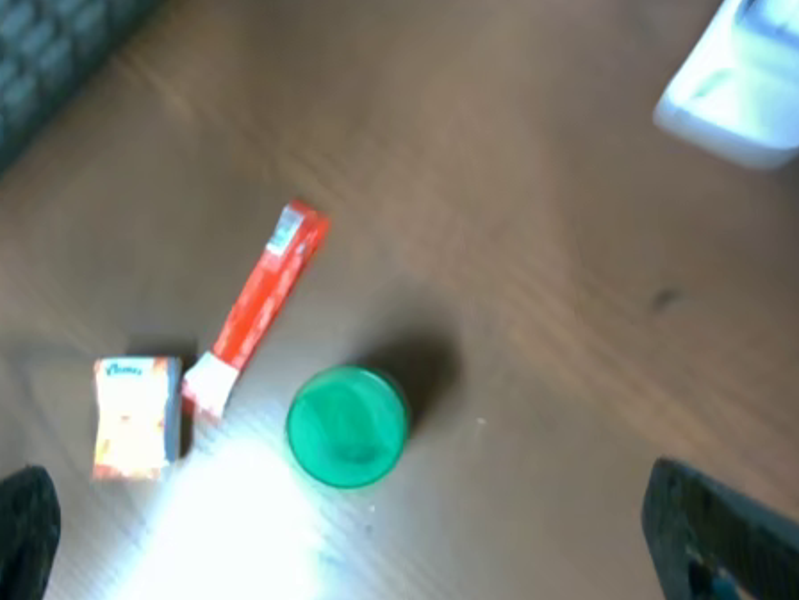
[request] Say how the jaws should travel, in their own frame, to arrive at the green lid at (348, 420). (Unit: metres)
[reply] The gripper should go 0.003m right, 0.116m down and 0.185m forward.
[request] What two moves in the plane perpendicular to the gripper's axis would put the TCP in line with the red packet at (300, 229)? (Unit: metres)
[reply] Go 0.030m left and 0.052m down.
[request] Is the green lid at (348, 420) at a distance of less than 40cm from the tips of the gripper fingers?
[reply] Yes.
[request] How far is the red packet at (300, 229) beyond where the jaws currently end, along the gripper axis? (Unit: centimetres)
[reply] 31.9cm more.
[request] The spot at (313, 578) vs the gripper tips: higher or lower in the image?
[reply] In the image, the spot at (313, 578) appears lower than the gripper tips.
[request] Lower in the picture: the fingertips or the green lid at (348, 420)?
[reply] In the picture, the fingertips appear lower than the green lid at (348, 420).
